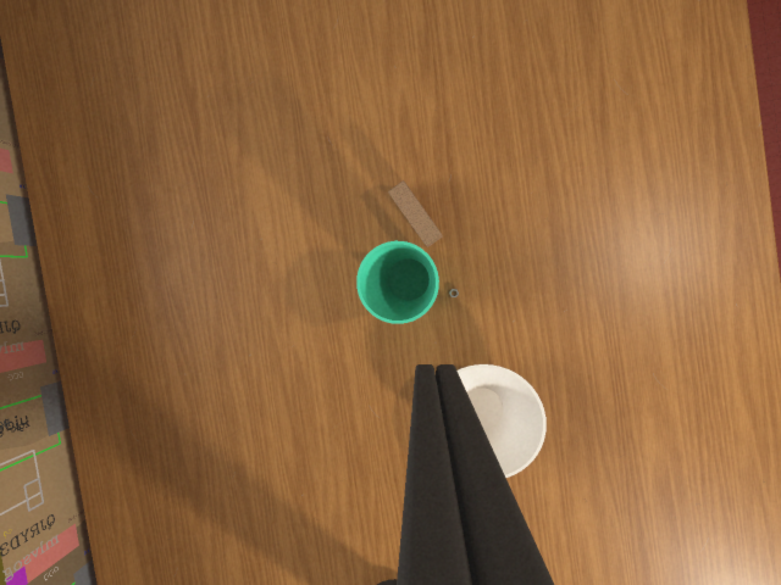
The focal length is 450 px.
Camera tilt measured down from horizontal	81°
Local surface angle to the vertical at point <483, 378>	37°
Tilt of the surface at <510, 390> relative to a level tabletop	53°
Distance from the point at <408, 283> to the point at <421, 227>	7.6cm
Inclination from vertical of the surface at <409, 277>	90°
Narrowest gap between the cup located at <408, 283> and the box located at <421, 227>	1.2cm
